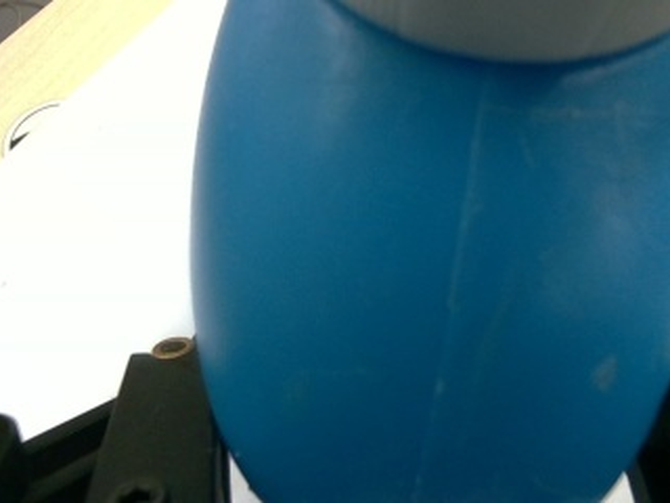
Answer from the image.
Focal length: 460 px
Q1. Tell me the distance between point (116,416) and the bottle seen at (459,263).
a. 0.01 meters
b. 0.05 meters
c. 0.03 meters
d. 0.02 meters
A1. b. 0.05 meters

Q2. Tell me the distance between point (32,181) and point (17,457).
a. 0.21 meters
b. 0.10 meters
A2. a. 0.21 meters

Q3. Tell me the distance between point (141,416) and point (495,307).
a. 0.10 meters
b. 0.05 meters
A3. b. 0.05 meters

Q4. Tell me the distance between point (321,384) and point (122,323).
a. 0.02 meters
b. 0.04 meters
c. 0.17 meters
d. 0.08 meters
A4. c. 0.17 meters

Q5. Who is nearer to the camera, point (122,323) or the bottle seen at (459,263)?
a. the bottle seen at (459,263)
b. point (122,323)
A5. a. the bottle seen at (459,263)

